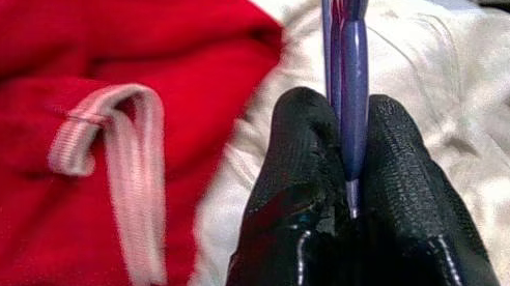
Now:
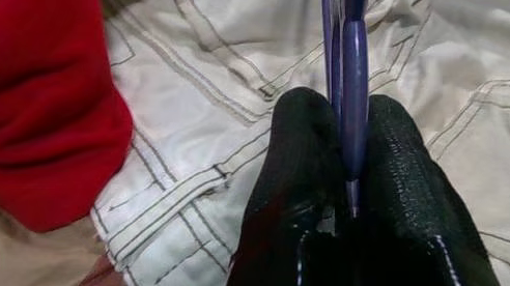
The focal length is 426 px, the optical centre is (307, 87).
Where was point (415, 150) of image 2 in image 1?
on the gripper
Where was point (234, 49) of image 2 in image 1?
hidden
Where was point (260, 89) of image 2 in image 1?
hidden
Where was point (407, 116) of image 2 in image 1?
on the gripper
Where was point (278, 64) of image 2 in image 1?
hidden
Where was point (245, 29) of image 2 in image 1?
hidden
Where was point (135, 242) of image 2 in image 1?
out of view
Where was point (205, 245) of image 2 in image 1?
out of view
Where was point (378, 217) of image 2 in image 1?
on the gripper
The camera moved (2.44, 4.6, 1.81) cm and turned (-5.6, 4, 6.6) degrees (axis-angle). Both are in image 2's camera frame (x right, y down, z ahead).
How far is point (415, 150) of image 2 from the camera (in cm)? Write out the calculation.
Match in image 1: it moves with the camera, so can't triangulate
Depth ≈ 7.1 cm
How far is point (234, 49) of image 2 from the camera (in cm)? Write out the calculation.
Match in image 1: hidden, so can't triangulate
Depth ≈ 26.1 cm
